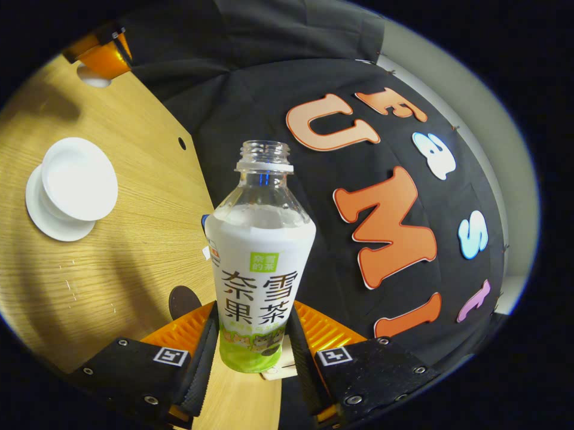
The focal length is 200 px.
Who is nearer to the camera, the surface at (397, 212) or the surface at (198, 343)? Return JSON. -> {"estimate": "surface at (198, 343)"}
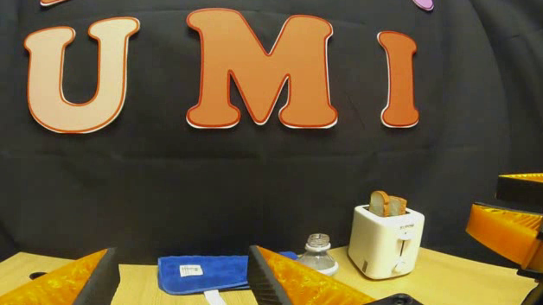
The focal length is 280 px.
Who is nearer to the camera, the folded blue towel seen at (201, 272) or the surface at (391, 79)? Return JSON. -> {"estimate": "folded blue towel seen at (201, 272)"}
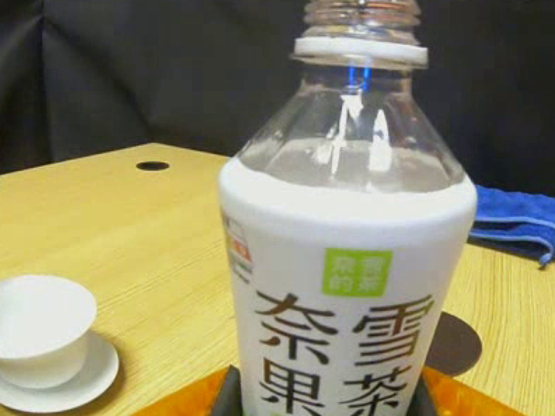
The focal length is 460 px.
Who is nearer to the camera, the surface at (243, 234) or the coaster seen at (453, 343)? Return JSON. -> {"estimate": "surface at (243, 234)"}
